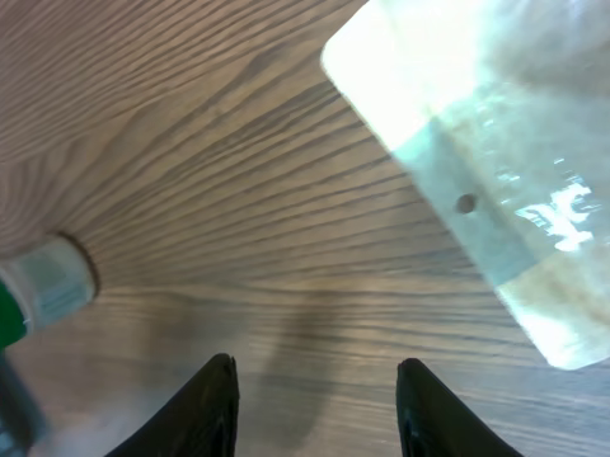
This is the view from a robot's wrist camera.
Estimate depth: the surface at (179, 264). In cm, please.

From the lens, the surface at (179, 264) is about 29.3cm away.

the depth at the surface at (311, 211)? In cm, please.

The estimated depth of the surface at (311, 211) from the camera is 21.6cm.

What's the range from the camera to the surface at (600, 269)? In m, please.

In camera coordinates, the surface at (600, 269) has a depth of 0.142m.

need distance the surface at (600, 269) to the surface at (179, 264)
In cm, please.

The surface at (600, 269) and the surface at (179, 264) sit about 24.5cm from each other.

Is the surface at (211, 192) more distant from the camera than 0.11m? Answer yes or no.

yes

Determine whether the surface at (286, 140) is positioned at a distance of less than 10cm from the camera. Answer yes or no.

no

